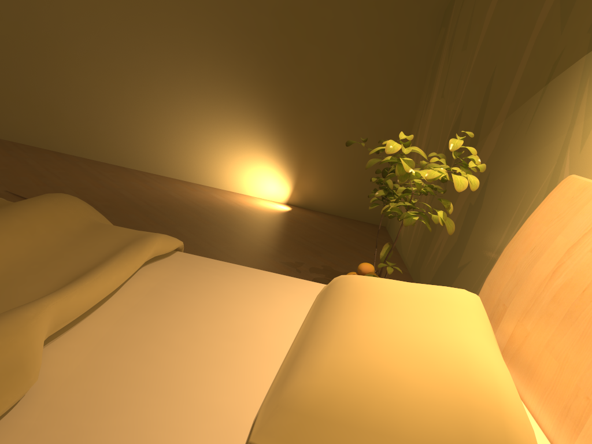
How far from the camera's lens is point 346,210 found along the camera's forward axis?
4451mm

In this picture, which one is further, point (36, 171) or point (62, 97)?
point (62, 97)

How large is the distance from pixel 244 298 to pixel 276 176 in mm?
3074

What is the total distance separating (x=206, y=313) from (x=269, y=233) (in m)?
2.20

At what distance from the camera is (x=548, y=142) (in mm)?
1808

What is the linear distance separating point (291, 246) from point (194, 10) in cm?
218

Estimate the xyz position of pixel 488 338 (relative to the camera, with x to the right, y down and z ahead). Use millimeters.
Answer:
(398, 240, 1058)

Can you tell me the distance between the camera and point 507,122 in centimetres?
222

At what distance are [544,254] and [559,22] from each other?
3.53 ft

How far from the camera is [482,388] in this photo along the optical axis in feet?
2.76

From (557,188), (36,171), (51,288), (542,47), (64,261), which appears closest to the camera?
(51,288)

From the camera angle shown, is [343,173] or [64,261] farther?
[343,173]

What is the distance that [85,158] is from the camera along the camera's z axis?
4.41 meters

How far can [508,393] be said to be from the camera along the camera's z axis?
840 mm

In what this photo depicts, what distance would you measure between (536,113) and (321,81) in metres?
2.46

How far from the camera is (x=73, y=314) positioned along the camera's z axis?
98 cm

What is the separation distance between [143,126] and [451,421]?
402 centimetres

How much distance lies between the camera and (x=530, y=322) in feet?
4.18

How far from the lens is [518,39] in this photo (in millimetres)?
2327

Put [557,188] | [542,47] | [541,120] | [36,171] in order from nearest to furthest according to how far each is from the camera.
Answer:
[557,188] → [541,120] → [542,47] → [36,171]

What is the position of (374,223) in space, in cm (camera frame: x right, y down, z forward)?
(68, 1, 447)

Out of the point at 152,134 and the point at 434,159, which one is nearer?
the point at 434,159

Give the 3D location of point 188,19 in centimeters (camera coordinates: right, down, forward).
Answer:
(-86, -163, 413)
